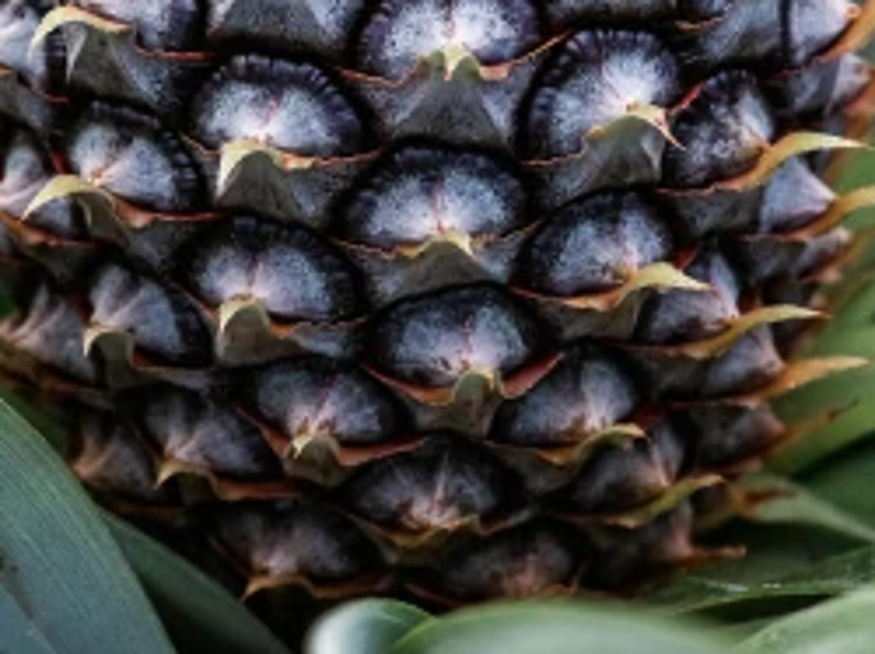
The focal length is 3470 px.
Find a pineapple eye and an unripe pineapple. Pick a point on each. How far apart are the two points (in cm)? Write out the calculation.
Pineapple eye: at (432, 201), depth ≈ 44.3 cm
Unripe pineapple: at (411, 8), depth ≈ 44.1 cm
Difference in the image plane ≈ 2.5 cm
Depth difference = 44.3 - 44.1 = 0.2 cm
Distance = √(difference in the image plane² + depth difference²) = √(2.5² + 0.2²) = 2.5 cm
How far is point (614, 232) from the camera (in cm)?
44.8
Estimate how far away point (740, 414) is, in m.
0.483
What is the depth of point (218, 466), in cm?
46.6
